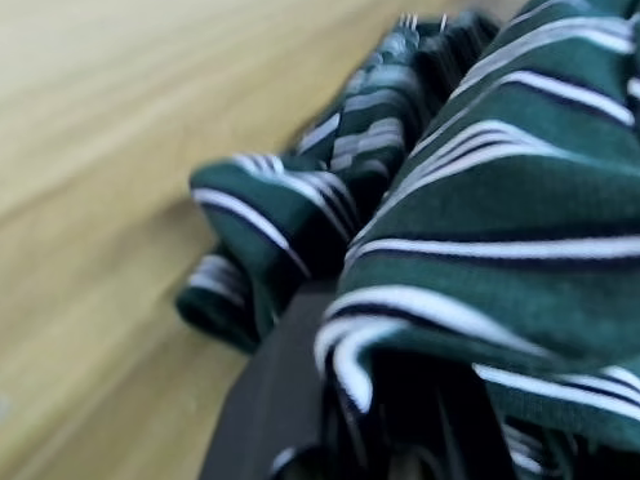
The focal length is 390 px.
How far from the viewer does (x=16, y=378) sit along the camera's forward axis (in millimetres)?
93

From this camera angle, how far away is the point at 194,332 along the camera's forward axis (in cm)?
10.9

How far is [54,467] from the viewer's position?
0.09 metres

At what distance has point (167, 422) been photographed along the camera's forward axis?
0.322ft

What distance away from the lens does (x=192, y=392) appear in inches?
4.06

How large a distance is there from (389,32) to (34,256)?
0.686 feet

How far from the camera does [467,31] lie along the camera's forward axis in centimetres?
20.9

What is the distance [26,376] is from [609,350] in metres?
0.12

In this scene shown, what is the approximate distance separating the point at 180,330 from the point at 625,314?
10.1 centimetres

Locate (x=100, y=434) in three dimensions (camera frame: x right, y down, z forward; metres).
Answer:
(-0.053, 0.047, 0.093)

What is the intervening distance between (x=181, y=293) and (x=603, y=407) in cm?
10.2

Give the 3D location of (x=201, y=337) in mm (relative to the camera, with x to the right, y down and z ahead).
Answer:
(-33, 27, 107)

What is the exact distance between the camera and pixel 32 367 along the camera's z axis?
96 millimetres

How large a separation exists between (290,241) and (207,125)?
79 mm

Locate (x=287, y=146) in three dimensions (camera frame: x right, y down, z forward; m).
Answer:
(-0.014, -0.039, 0.166)

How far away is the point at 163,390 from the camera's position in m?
0.10

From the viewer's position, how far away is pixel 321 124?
0.548 ft

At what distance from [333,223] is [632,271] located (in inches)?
2.71
